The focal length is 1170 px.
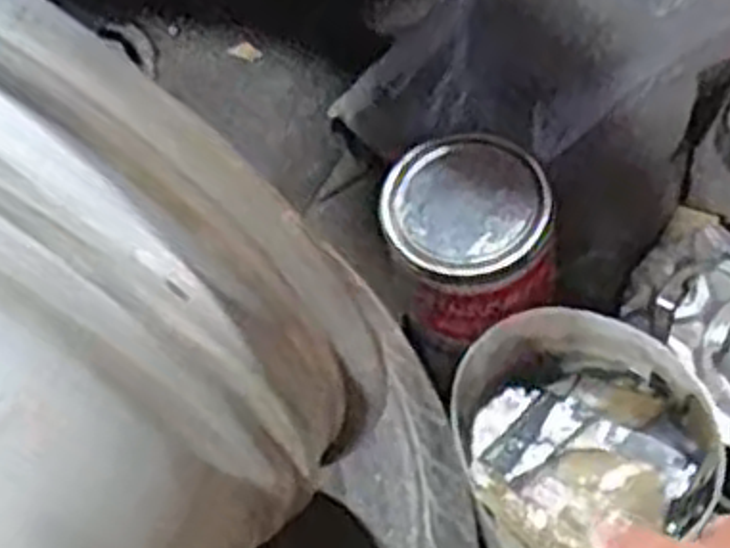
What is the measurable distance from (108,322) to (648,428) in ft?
1.460

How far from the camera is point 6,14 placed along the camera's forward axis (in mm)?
320

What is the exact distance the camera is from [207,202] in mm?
366

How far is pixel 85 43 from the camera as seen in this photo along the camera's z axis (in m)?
0.327

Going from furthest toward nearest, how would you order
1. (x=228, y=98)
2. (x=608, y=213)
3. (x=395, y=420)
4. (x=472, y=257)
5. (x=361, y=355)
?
(x=228, y=98) > (x=608, y=213) > (x=472, y=257) > (x=395, y=420) > (x=361, y=355)

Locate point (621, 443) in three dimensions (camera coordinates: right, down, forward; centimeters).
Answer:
(15.6, 10.3, 70.5)

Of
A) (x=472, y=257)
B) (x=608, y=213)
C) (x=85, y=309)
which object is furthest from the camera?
(x=608, y=213)

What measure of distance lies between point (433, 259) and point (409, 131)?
0.616 ft

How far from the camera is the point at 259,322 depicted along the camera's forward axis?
390 millimetres

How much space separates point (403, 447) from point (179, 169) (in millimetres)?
276

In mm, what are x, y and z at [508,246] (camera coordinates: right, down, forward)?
(85, -16, 690)

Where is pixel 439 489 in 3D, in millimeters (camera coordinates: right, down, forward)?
(38, 111, 598)

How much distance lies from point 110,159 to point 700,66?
20.54 inches

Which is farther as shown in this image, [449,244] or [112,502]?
[449,244]

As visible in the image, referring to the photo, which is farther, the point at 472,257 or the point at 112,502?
the point at 472,257

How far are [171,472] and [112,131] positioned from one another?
0.362ft

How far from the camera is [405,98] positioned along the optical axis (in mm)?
856

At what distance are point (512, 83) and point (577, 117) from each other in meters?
0.057

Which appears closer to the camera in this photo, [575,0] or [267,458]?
[267,458]

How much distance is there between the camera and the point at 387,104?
33.77 inches

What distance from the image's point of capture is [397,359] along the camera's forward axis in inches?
24.71

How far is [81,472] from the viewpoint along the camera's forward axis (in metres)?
0.348

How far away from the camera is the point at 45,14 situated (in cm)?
32.2
